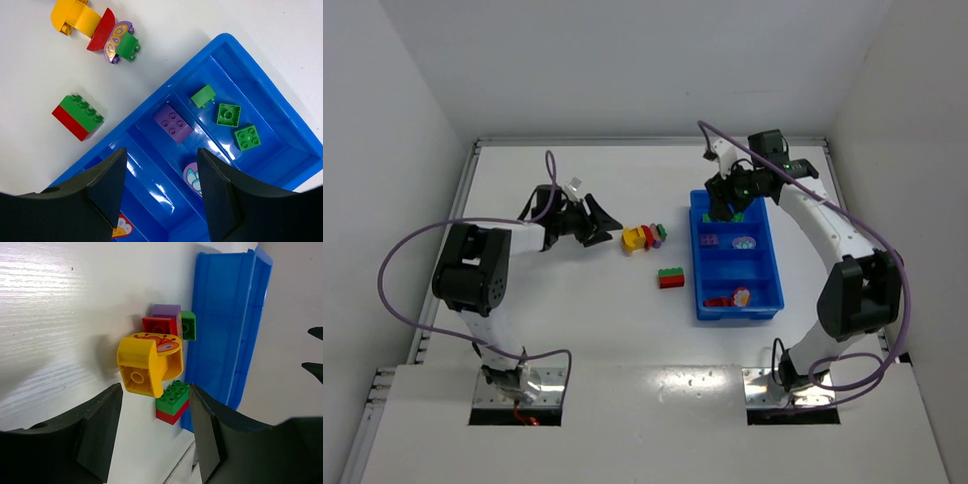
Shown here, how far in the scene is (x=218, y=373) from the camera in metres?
0.337

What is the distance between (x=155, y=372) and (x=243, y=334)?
359 millimetres

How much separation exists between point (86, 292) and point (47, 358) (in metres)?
0.059

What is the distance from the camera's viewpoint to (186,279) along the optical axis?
28.7 centimetres

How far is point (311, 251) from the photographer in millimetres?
584

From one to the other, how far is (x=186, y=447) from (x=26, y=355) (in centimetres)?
45.9

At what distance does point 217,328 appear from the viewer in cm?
31.6

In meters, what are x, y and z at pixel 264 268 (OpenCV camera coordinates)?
(0.207, -0.195, 0.402)

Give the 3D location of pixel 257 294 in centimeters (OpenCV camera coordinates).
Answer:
(20.6, -15.1, 42.8)

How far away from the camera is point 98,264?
0.159 meters

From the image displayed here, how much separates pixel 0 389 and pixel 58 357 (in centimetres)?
4.1

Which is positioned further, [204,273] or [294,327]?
[294,327]

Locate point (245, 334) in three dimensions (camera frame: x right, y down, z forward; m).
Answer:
(0.196, -0.066, 0.466)

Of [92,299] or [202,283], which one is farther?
[202,283]

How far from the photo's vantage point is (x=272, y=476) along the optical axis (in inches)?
1.70

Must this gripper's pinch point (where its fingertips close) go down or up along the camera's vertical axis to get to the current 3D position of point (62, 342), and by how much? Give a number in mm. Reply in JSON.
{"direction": "up", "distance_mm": 34}

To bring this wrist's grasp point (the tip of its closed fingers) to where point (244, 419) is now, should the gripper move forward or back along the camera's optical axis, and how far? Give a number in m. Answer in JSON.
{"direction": "back", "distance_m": 0.071}

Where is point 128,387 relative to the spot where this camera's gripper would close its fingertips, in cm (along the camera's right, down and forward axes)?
(-2.7, 0.5, 4.2)

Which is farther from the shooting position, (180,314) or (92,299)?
(180,314)

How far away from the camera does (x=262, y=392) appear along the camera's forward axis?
0.790 meters

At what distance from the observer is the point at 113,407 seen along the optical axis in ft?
0.409

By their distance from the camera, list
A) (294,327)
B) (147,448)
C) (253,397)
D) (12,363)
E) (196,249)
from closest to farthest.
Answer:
(12,363), (196,249), (147,448), (294,327), (253,397)

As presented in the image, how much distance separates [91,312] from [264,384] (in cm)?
77.3

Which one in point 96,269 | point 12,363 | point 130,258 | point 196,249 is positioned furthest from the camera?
point 196,249

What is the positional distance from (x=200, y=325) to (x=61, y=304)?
0.232 meters

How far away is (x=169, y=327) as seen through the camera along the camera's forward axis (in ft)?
0.670

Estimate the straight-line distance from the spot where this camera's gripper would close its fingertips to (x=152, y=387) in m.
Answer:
0.030
